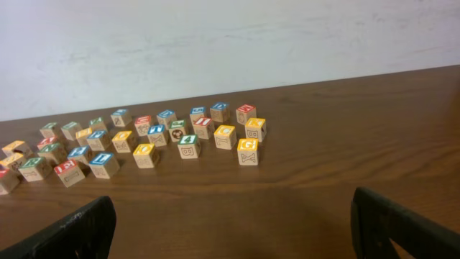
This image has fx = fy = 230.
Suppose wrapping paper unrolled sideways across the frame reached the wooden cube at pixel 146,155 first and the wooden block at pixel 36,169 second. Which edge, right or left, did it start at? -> Right.
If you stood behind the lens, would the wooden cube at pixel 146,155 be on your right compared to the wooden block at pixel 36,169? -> Yes.
